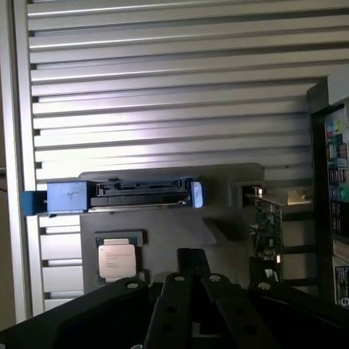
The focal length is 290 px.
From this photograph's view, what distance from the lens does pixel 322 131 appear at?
0.322 metres

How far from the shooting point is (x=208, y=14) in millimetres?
341

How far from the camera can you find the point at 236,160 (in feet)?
1.123

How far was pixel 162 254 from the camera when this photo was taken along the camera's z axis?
33.4 cm

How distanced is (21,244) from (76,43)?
0.254 m

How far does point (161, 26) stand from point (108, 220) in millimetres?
239

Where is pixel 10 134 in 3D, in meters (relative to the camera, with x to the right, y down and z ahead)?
(-0.199, -0.049, 0.342)

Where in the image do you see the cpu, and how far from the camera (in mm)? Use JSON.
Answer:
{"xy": [115, 260], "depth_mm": 320}

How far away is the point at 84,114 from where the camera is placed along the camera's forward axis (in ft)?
1.130

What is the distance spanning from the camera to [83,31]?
34.4cm

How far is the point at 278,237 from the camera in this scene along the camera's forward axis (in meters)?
0.260

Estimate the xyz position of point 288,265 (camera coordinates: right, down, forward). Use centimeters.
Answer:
(13.6, 10.8, 34.2)

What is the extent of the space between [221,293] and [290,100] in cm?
29.9

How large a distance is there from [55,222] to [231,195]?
21.4cm

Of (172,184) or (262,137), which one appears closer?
(172,184)

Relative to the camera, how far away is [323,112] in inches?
12.20

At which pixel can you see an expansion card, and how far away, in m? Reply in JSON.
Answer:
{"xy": [267, 225], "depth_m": 0.278}

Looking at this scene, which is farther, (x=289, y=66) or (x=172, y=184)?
(x=289, y=66)
